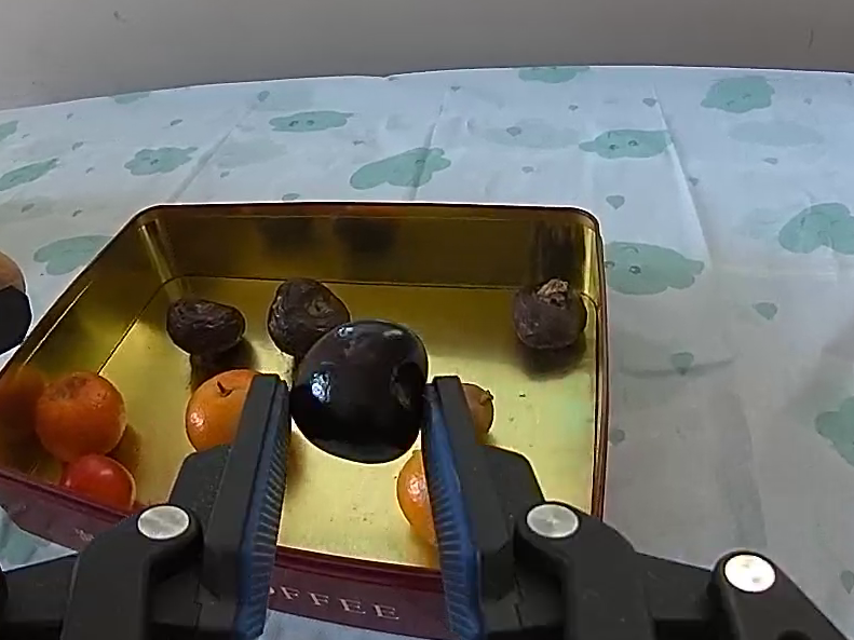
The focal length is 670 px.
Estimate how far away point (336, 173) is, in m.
0.455
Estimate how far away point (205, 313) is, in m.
0.306
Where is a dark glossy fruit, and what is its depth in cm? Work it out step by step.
Location: (363, 391)
Edges: (352, 461), (364, 319)
Span in the image = sqrt((364 - 352)^2 + (461 - 319)^2) = 143 px
Physical span: about 2.7 cm
Depth = focal length * physical span / span in the image = 670 * 2.7 / 143 = 12.7 cm
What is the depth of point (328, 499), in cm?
24.0
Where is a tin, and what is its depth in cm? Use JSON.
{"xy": [357, 607], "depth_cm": 17.8}
